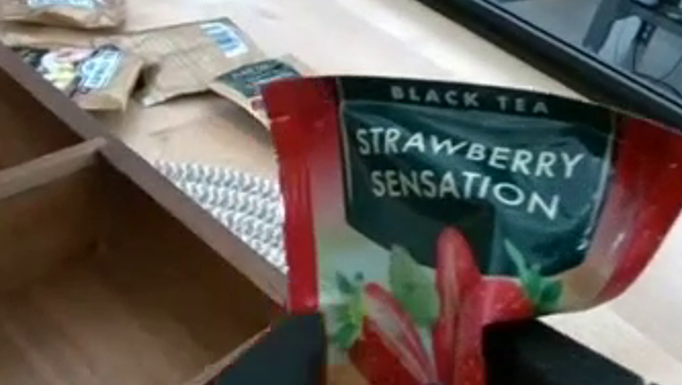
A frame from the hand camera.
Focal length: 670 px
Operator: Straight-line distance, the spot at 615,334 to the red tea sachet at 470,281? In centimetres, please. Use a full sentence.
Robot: From the spot at 615,334 to the red tea sachet at 470,281 it is 18.6 centimetres.
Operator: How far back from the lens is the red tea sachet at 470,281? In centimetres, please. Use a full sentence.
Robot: Along the camera's viewing axis, the red tea sachet at 470,281 is 8.7 centimetres out.
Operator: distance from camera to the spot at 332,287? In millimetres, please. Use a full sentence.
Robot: The spot at 332,287 has a depth from the camera of 93 millimetres.
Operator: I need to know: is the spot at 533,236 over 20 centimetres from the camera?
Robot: no
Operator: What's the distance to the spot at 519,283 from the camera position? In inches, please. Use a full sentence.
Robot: The range from the camera to the spot at 519,283 is 3.4 inches.
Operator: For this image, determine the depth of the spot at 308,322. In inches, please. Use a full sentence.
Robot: The spot at 308,322 appears at a camera distance of 3.7 inches.
